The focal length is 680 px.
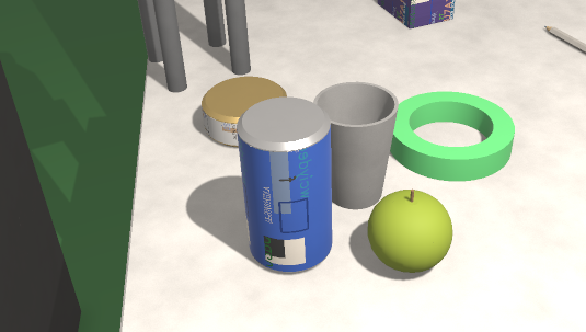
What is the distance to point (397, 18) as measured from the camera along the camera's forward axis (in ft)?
2.85

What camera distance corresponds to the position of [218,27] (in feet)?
2.68

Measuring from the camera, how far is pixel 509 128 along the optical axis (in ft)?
2.06

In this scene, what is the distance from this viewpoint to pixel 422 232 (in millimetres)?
488

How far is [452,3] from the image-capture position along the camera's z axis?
850mm

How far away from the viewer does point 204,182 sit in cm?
62.1

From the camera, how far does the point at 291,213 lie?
48.7 cm

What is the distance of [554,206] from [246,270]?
26.0cm

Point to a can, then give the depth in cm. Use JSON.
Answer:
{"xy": [287, 182], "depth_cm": 47.0}

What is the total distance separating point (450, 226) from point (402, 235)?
0.04m

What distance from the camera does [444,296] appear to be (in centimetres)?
50.4

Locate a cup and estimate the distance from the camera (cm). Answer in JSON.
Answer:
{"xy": [358, 142], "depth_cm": 53.1}

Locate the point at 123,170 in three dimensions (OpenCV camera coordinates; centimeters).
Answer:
(-46.6, 1.2, 186.5)

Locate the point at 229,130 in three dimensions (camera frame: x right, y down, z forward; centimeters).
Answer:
(-6.0, -3.3, 64.7)
